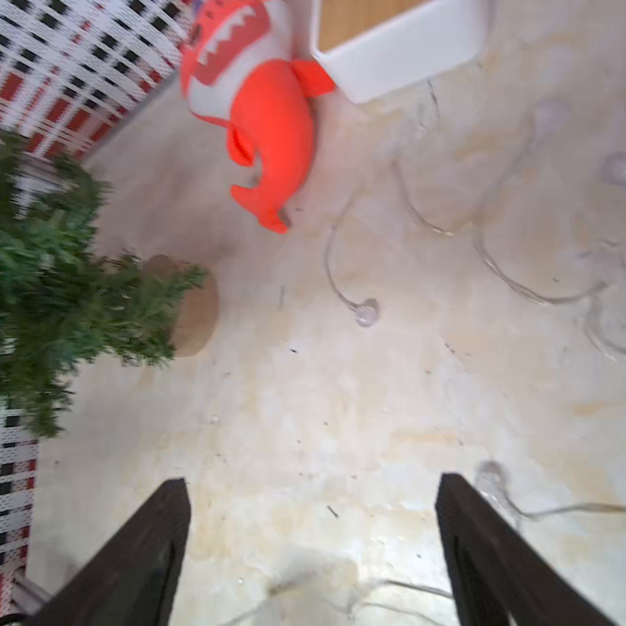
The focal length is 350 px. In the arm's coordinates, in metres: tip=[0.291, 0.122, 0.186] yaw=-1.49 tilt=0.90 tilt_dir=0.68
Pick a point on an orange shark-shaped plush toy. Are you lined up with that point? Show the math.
Orange shark-shaped plush toy: pixel (247, 89)
Going straight down, the gripper lands at: (464, 444)
Error right in the picture ≈ -0.138 m
Error up in the picture ≈ 0.277 m
Picture right, in the arm's axes = (cos(yaw), sin(yaw)) = (cos(-1.49), sin(-1.49)) = (0.081, -0.997)
Picture up, in the arm's axes = (-sin(yaw), cos(yaw)) = (0.997, 0.081)
Move = error right · picture right + error up · picture up = -0.138 · (0.081, -0.997) + 0.277 · (0.997, 0.081) = (0.265, 0.160) m
Goal = tip + move = (0.291, 0.122) + (0.265, 0.160) = (0.556, 0.282) m
Distance to move = √(0.265² + 0.160²) = 0.310 m
Lined up (within 0.02 m)? 0.310 ≥ 0.02, so no
